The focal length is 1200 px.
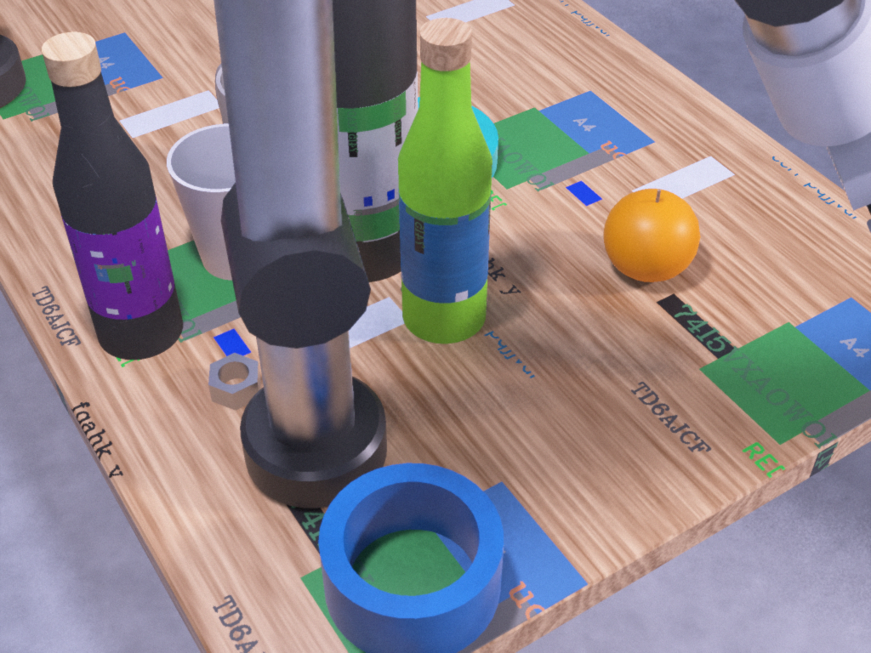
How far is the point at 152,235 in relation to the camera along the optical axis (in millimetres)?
767

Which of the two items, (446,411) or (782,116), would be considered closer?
(782,116)

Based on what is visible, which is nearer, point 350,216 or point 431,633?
point 431,633

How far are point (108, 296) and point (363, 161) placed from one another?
7.47 inches

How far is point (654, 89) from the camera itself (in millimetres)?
1051

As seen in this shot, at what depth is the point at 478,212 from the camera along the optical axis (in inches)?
29.99

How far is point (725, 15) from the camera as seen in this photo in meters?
2.261

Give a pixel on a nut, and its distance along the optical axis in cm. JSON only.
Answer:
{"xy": [229, 372], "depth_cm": 80.7}

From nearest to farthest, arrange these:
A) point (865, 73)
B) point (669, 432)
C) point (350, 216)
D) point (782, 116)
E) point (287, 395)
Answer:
point (865, 73) → point (782, 116) → point (287, 395) → point (669, 432) → point (350, 216)

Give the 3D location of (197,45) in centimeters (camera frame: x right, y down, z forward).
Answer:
(-21.9, -25.9, 110.0)

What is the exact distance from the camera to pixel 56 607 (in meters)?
1.373

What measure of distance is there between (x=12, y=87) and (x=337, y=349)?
0.518 m

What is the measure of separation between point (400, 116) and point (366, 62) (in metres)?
0.055

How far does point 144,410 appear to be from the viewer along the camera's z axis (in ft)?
2.604

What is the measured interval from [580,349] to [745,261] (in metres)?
0.159

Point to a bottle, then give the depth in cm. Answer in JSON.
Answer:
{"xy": [445, 195], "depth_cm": 74.0}

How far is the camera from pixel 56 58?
0.672 m

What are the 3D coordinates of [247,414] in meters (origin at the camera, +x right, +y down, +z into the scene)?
(-0.117, 0.055, 0.745)

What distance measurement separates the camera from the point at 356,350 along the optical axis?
83.1 cm
